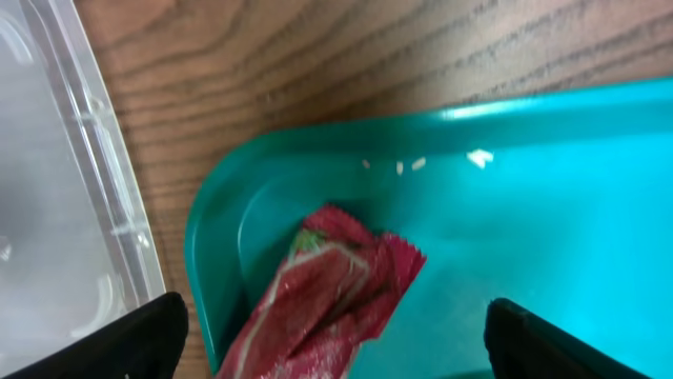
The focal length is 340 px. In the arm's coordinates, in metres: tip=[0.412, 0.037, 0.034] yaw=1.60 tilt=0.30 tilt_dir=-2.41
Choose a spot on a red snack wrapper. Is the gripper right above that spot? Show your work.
Red snack wrapper: at (349, 270)
Spot straight below the gripper: (345, 279)
Error right in the picture ~ 0.001 m
Error up in the picture ~ 0.002 m
Picture right, in the arm's axes = (cos(yaw), sin(yaw)) = (cos(1.60), sin(1.60)) = (-0.029, 1.000)
Picture up, in the arm's axes = (-sin(yaw), cos(yaw)) = (-1.000, -0.029)
Move = error right * picture right + error up * picture up = 0.001 * (-0.029, 1.000) + 0.002 * (-1.000, -0.029) = (-0.002, 0.001) m
Goal = tip + move = (0.412, 0.037) + (-0.002, 0.001) = (0.410, 0.038) m
Length of the move = sqrt((-0.002)**2 + 0.001**2) = 0.002 m
Lined up (within 0.02 m)? 0.002 < 0.02, so yes
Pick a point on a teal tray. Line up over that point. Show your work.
Teal tray: at (538, 224)
Spot straight below the gripper: (345, 279)
Error right in the picture ~ 0.063 m
Error up in the picture ~ 0.017 m
Picture right, in the arm's axes = (cos(yaw), sin(yaw)) = (cos(1.60), sin(1.60)) = (-0.029, 1.000)
Picture up, in the arm's axes = (-sin(yaw), cos(yaw)) = (-1.000, -0.029)
Move = error right * picture right + error up * picture up = 0.063 * (-0.029, 1.000) + 0.017 * (-1.000, -0.029) = (-0.019, 0.063) m
Goal = tip + move = (0.412, 0.037) + (-0.019, 0.063) = (0.393, 0.100) m
Length of the move = sqrt((-0.019)**2 + 0.063**2) = 0.066 m
Lined up before the move (within 0.02 m)? 0.066 >= 0.02, so no
